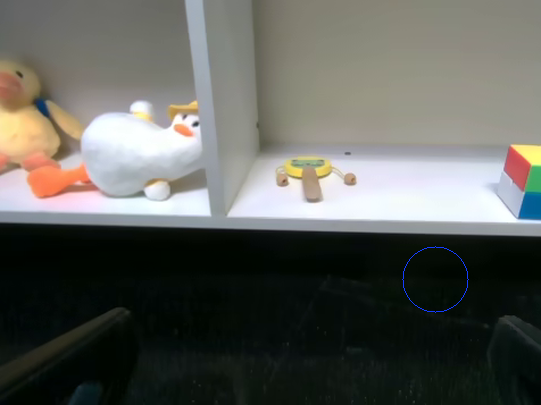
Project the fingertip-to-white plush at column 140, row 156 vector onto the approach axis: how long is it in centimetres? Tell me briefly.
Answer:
22.4 cm more.
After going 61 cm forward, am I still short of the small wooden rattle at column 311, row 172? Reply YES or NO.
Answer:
NO.
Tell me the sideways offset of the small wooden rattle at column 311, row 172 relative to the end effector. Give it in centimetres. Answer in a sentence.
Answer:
I'd say 0.8 cm left.
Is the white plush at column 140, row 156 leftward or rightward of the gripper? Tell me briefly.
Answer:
Looks like left.
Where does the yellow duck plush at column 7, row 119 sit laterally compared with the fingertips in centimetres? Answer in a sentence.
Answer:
That's 32.1 cm left.
